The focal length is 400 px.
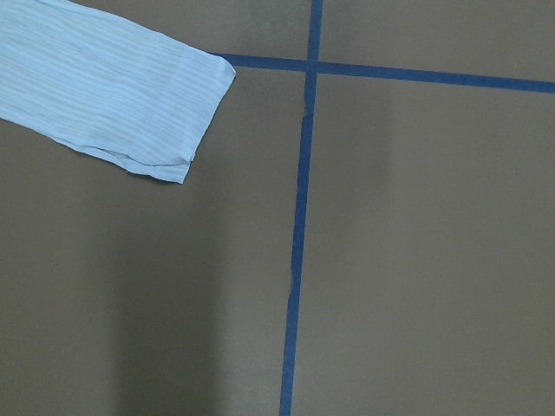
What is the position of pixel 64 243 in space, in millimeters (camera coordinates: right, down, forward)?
(-184, 31, 344)

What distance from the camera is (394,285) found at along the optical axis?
13.87 inches

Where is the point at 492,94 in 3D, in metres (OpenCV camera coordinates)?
(0.191, -0.100, 0.359)

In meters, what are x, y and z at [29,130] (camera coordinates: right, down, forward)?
(-0.216, -0.066, 0.347)

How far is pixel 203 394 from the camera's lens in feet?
1.129

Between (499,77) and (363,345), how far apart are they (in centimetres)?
26.8

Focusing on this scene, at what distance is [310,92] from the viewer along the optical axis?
1.162 ft

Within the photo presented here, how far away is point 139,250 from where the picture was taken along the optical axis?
1.134ft

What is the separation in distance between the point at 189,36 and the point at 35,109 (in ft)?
0.483

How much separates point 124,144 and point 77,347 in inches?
7.04

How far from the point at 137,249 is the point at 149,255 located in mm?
12

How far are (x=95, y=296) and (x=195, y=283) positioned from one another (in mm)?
86

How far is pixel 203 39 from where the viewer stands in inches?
13.92

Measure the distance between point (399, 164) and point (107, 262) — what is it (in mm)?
268

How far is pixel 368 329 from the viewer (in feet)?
1.150

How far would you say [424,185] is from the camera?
1.166 ft

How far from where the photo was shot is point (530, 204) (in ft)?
1.173

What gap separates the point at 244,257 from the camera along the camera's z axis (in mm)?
349
